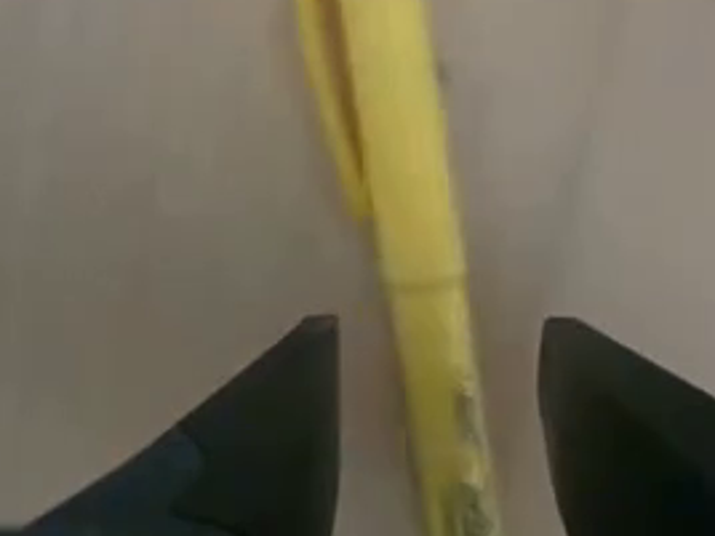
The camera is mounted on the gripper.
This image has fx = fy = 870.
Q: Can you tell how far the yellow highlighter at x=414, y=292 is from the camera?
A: about 118 mm
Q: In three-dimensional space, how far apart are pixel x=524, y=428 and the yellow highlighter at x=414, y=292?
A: about 28 mm
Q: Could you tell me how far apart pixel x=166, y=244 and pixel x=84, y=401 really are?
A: about 24 mm
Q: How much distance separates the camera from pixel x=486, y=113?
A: about 123 mm
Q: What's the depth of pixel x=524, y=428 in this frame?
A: about 128 mm
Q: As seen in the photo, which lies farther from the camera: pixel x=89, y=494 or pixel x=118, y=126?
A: pixel x=118, y=126
